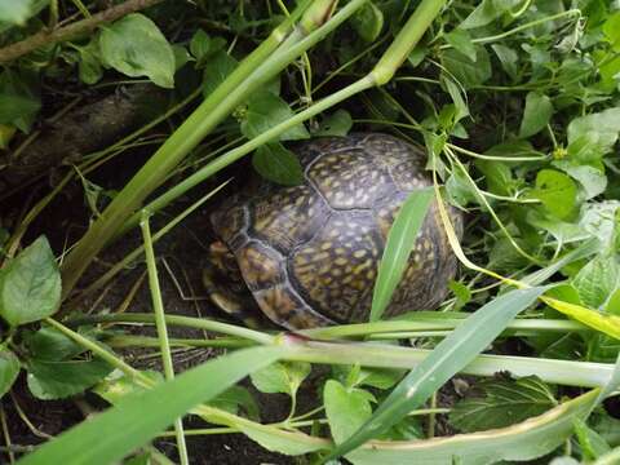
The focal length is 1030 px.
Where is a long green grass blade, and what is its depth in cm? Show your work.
Position in the image: (399, 248)
Opposite edges: (371, 320), (423, 189)
Apparent size = sqrt((423 - 371)^2 + (320 - 189)^2) = 141 px
Physical size: about 6.4 cm
Depth = focal length * physical size / apparent size = 1030 * 6.4 / 141 = 46.8 cm
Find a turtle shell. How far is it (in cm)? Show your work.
Position in the image: (337, 234)
Opposite edges: (237, 260), (456, 211)
Apparent size = sqrt((456 - 237)^2 + (260 - 211)^2) = 224 px
Physical size: about 14.0 cm
Depth = focal length * physical size / apparent size = 1030 * 14.0 / 224 = 64.4 cm
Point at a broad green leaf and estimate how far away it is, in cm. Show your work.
Position in the image: (443, 362)
Opposite edges: (330, 455), (539, 287)
Apparent size = sqrt((539 - 330)^2 + (455 - 287)^2) = 268 px
Physical size: about 11.1 cm
Depth = focal length * physical size / apparent size = 1030 * 11.1 / 268 = 42.7 cm
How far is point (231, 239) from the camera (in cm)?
65.9
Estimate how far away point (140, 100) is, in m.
0.59
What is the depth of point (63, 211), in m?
0.62
